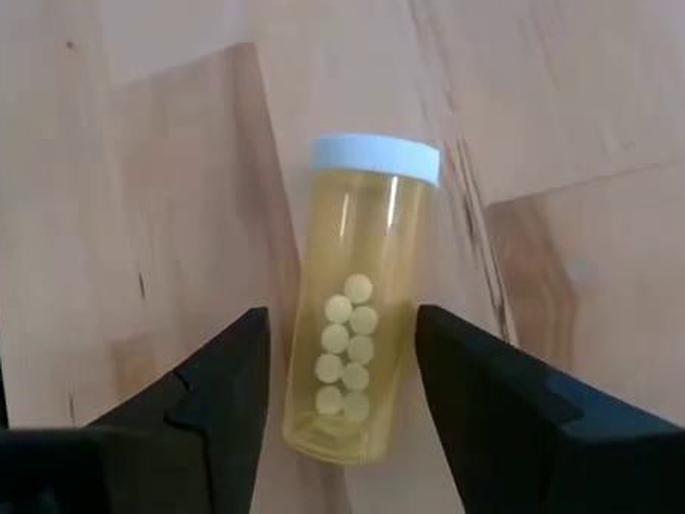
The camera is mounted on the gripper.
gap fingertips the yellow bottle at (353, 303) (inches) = 0.2
